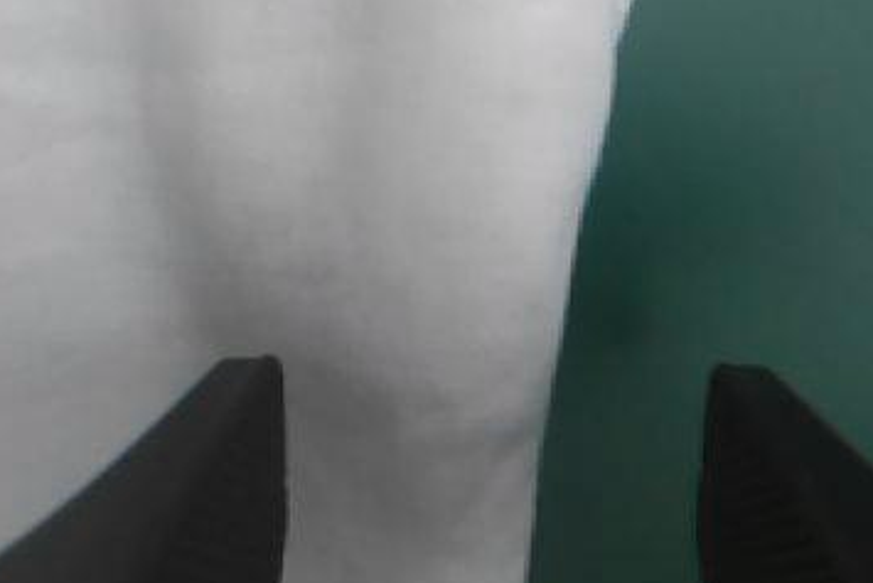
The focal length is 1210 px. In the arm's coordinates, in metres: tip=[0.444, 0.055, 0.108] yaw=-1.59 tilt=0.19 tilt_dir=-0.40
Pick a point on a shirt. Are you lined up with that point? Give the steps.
Shirt: pixel (193, 15)
Where the gripper would land: (479, 361)
Offset right in the image ≈ -0.031 m
Offset up in the image ≈ 0.042 m
Image right, in the arm's axes = (cos(yaw), sin(yaw)) = (cos(-1.59), sin(-1.59)) = (-0.019, -1.000)
Image up, in the arm's axes = (-sin(yaw), cos(yaw)) = (1.000, -0.019)
Move = offset right · image right + offset up · image up = -0.031 · (-0.019, -1.000) + 0.042 · (1.000, -0.019) = (0.043, 0.030) m
New position = tip + move = (0.444, 0.055) + (0.043, 0.030) = (0.487, 0.085) m
Length of the move = √(0.043² + 0.030²) = 0.052 m
Lined up (within 0.02 m)? 0.052 ≥ 0.02, so no
